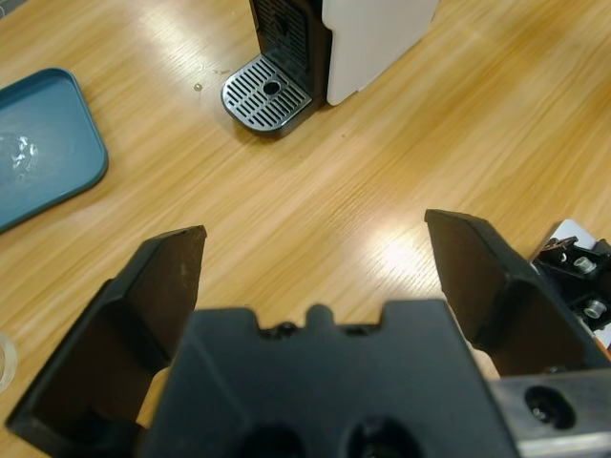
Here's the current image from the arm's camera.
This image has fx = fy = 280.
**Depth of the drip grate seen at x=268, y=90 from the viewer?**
About 0.308 m

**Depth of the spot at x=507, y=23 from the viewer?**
About 0.379 m

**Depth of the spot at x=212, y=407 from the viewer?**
About 0.044 m

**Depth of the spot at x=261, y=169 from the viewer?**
About 0.313 m

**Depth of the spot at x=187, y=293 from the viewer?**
About 0.105 m

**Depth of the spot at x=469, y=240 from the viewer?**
About 0.092 m

